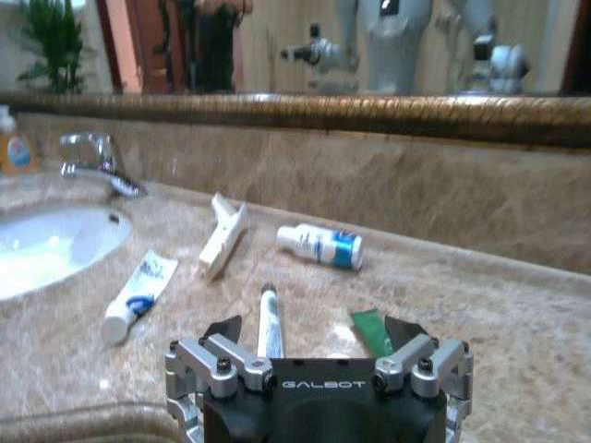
Range to pixel (520, 109)? Use m. Format: JSON
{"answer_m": 0.383}
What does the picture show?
A black and silver robot gripper is over a marble sink counter with several tubes and a white bottle lying on it, below a mirror.
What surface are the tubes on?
A marble bathroom counter
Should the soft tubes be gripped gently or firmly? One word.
Gently
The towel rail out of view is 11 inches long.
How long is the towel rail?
The towel rail is 11 inches long.
Depth comparison between pixel (524, 221) and the point seen at (270, 321): which is farther? Format: JSON
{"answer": "pixel (524, 221)"}
